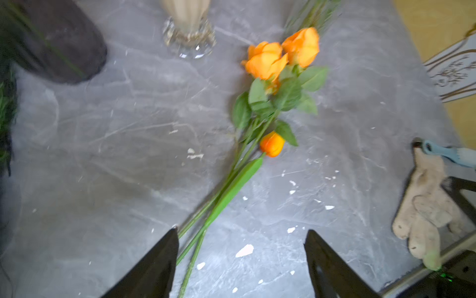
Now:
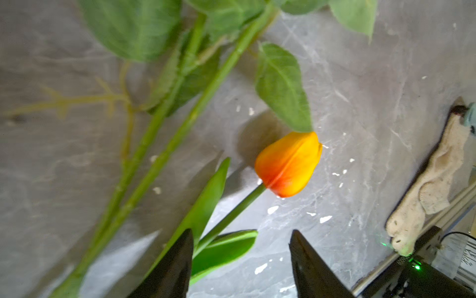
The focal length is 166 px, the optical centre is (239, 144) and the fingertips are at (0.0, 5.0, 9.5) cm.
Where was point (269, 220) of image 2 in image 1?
[291, 197]
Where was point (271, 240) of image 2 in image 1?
[294, 211]
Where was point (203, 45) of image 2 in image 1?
[258, 122]
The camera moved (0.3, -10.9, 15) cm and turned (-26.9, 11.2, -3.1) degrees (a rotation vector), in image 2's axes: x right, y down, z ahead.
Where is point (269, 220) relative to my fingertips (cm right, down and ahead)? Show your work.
Match in image 1: (291, 197)
Lens distortion: small
Corrected for the turn = (291, 197) rotated by (26.9, -11.2, 3.1) degrees = (255, 118)
Disparity in y = 118 - 220 = -102 px
Pixels from centre = 118 - 144 = -26 px
Depth = (focal length * move down - pixels from centre * move ahead) / disparity = (166 * (-10.9) - (-26) * 15) / (-102) = (-1809.4 - (-390)) / (-102) = -1419.4 / (-102) = 13.9 cm
Right of the camera ≈ 2.5 cm
Down from the camera ≈ 5.9 cm
From the fingertips = (right, down, depth) - fingertips = (2.5, 5.9, 13.9) - (0.0, 5.0, 9.5) = (2.5, 0.9, 4.4) cm
Between the fingers? no
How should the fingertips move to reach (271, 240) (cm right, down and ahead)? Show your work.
Match in image 1: (294, 211)
Lens distortion: small
Corrected for the turn = (294, 211) rotated by (26.9, -11.2, 3.1) degrees = (255, 130)
Disparity in y = 130 - 240 = -110 px
Pixels from centre = 130 - 144 = -14 px
Depth = (focal length * move down - pixels from centre * move ahead) / disparity = (166 * (-10.9) - (-14) * 15) / (-110) = (-1809.4 - (-210)) / (-110) = -1599.4 / (-110) = 14.5 cm
Right of the camera ≈ 2.9 cm
Down from the camera ≈ 7.8 cm
From the fingertips = (right, down, depth) - fingertips = (2.9, 7.8, 14.5) - (0.0, 5.0, 9.5) = (2.9, 2.8, 5.0) cm
Between the fingers? no
